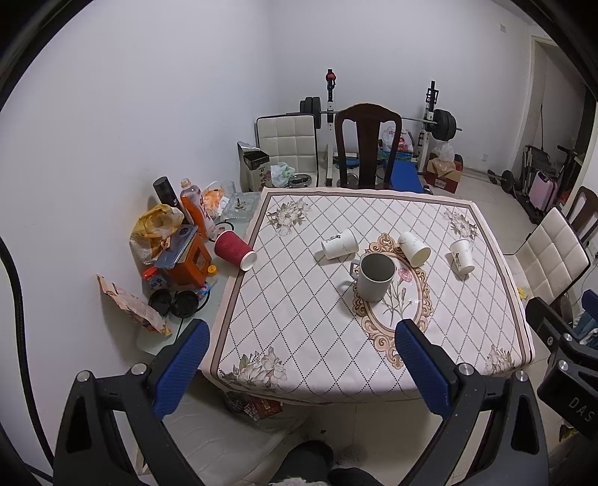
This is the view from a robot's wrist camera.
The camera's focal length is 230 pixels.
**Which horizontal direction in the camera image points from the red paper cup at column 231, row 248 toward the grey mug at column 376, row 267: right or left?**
right

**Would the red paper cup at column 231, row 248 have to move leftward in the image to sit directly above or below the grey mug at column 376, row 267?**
no

